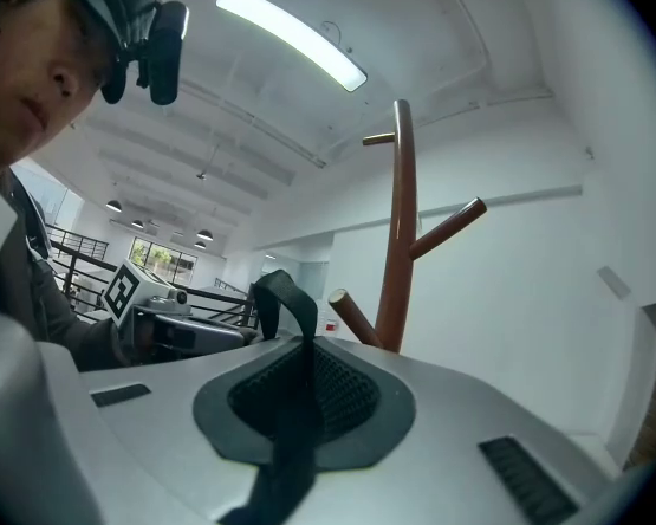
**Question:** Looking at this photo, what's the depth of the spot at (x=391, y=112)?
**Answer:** 55.3 in

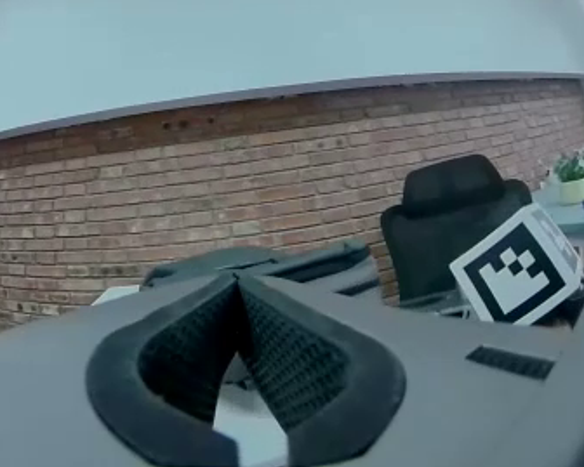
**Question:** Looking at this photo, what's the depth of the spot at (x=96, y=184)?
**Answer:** 36.4 in

